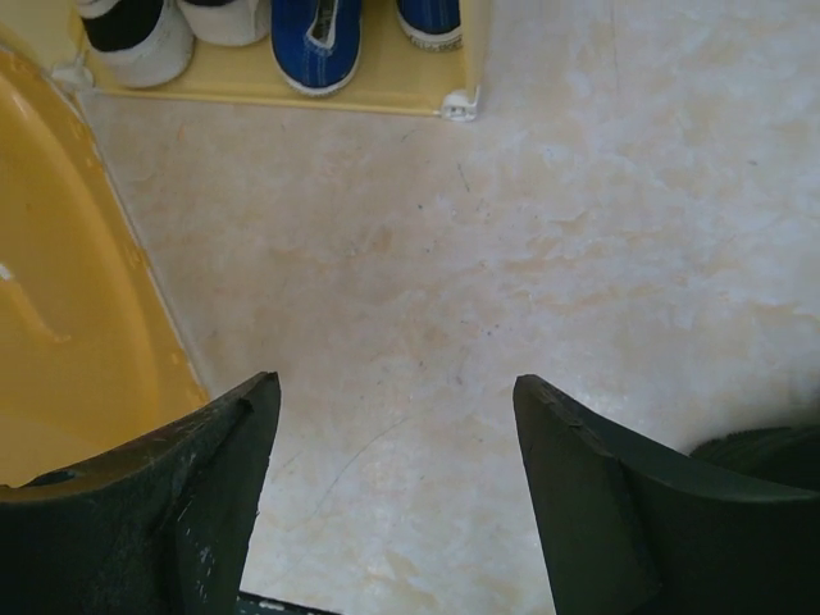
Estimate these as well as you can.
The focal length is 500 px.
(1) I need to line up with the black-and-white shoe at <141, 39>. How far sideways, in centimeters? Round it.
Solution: 20cm to the left
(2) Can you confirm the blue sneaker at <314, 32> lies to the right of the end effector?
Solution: No
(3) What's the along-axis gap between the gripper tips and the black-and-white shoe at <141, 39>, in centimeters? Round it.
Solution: 32cm
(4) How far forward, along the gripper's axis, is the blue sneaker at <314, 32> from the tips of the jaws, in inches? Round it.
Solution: 11in
